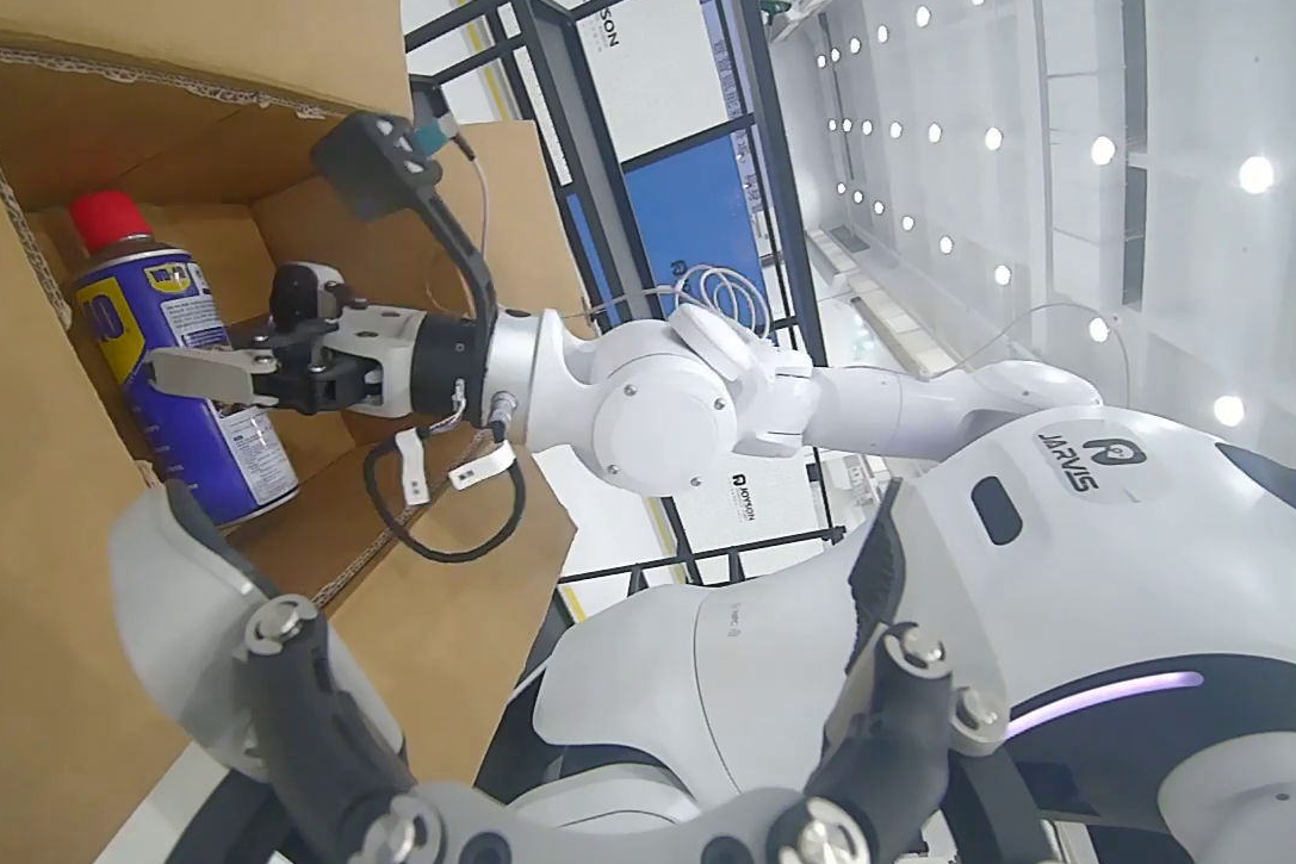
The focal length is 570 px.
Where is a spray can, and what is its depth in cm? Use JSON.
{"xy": [146, 294], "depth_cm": 29.2}
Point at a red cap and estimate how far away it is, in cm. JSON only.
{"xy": [109, 216], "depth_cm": 29.2}
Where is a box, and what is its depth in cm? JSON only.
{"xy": [161, 6], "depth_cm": 21.5}
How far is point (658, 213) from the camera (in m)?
3.025
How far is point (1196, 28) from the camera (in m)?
3.137
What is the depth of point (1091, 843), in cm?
44.1
